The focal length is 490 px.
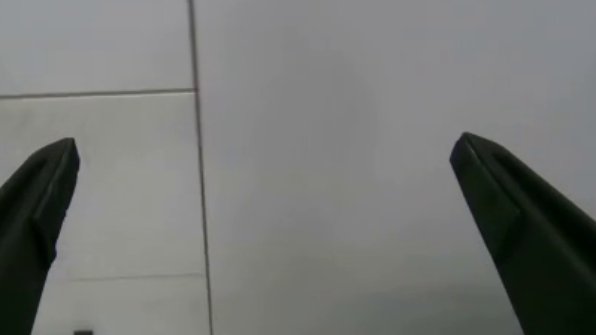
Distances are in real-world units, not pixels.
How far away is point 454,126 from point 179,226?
232 mm

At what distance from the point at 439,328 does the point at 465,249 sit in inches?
6.66

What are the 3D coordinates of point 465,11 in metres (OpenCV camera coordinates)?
(0.098, -0.093, 0.311)

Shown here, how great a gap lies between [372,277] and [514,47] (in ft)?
0.875

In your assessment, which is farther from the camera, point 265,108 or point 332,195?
point 332,195

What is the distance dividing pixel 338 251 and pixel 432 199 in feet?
0.325

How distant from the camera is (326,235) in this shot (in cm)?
45.1

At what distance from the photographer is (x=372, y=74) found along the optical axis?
33.3 centimetres

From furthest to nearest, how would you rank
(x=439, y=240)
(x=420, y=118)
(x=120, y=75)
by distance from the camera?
(x=439, y=240), (x=420, y=118), (x=120, y=75)

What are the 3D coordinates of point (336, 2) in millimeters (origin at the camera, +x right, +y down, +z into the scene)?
(21, -96, 292)

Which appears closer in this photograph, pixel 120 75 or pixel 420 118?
pixel 120 75

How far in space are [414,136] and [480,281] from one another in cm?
24.9

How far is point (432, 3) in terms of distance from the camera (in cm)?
30.4

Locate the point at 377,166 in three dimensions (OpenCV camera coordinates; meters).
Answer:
(0.060, 0.000, 0.397)

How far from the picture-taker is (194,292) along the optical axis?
19.07 inches

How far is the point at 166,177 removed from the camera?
14.47 inches

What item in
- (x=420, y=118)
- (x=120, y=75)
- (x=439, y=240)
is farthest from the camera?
(x=439, y=240)

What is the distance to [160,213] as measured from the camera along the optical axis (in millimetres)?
395

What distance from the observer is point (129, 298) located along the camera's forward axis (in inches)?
18.71

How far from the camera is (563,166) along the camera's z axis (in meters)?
0.433

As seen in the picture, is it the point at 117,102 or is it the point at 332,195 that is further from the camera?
the point at 332,195

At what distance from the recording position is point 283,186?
395 mm

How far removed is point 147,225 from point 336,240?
0.173 m
